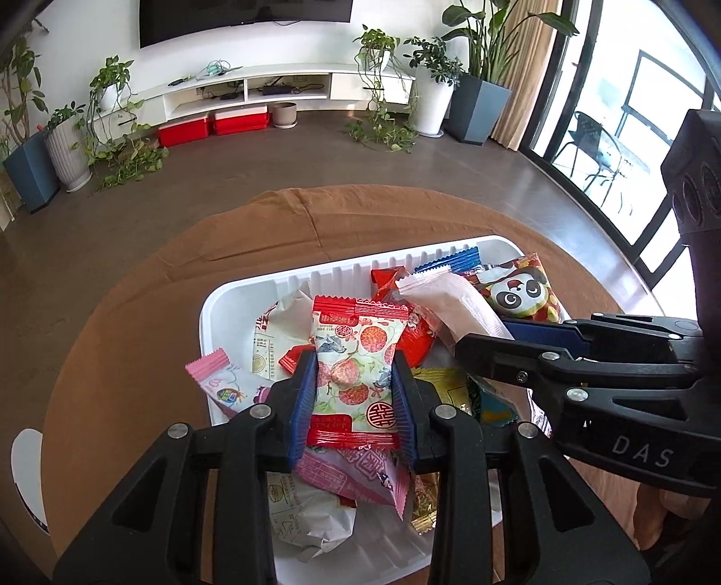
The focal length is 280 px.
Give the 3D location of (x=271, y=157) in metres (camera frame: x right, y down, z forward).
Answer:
(-0.424, -0.696, 1.310)

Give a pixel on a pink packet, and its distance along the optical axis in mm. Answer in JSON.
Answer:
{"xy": [221, 383], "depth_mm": 108}

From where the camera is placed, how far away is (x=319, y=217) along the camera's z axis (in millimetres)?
265

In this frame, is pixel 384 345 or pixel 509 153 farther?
pixel 509 153

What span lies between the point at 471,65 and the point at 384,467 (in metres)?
2.323

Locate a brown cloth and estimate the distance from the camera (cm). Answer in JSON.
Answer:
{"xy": [135, 315], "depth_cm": 17.6}

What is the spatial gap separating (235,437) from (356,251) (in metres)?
0.199

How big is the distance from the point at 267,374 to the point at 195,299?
10.6cm

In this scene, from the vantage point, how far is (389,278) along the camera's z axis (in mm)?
180

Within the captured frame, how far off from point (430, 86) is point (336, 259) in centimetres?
185.2

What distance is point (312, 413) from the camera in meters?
0.101

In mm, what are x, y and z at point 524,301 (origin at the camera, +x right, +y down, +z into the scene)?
(92, 6, 127)

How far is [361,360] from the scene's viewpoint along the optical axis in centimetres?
10.9

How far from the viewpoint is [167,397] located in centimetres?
14.5

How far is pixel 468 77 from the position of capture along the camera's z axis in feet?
4.663

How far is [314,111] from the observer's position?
175.1cm

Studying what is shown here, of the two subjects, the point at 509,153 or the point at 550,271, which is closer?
the point at 550,271

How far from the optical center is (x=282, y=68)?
4.129 ft

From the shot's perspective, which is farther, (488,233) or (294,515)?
(488,233)

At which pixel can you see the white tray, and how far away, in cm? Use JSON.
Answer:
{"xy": [253, 288], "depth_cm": 17.6}

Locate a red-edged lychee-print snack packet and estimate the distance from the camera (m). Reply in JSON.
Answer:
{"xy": [354, 374], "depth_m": 0.107}
